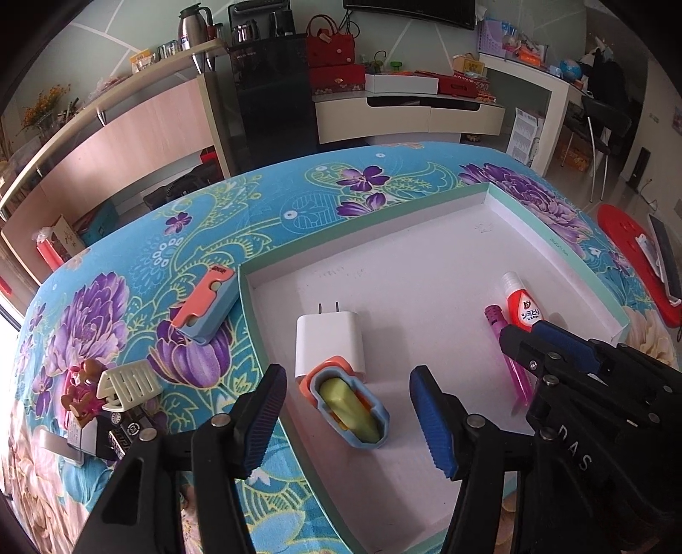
Q1. i need the depth for pixel x=325, y=399
I need it in centimeters. Spell it out.
A1. Ten centimetres.

Q2. What's the depth of pixel x=370, y=310 in this frame? I need it in centimeters. Spell it out.
A2. Twenty centimetres.

Q3. how far away is pixel x=444, y=153 from the camera in this shot
I need it in centimeters. Spell it out.
A3. Thirty-five centimetres.

Q4. Looking at this photo, is pixel x=280, y=451 or pixel x=396, y=327 farther from where the picture was taken?
A4. Pixel x=396, y=327.

Q5. Out of pixel x=350, y=425 and pixel x=199, y=367, which one is the farther away?
A5. Pixel x=199, y=367.

Q6. How far off is pixel x=325, y=399 from pixel x=444, y=153? I need it in centimeters. Spell it out.
A6. Forty-one centimetres.

